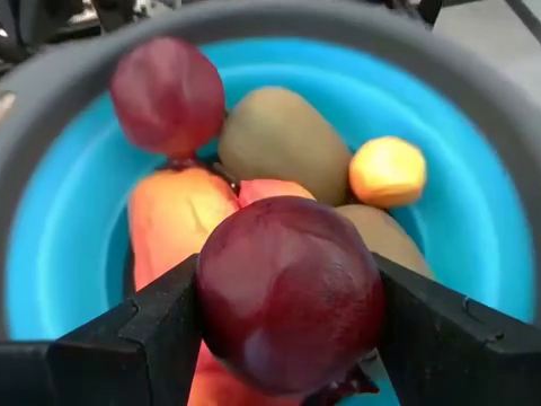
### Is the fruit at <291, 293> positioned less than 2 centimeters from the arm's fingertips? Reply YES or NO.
NO

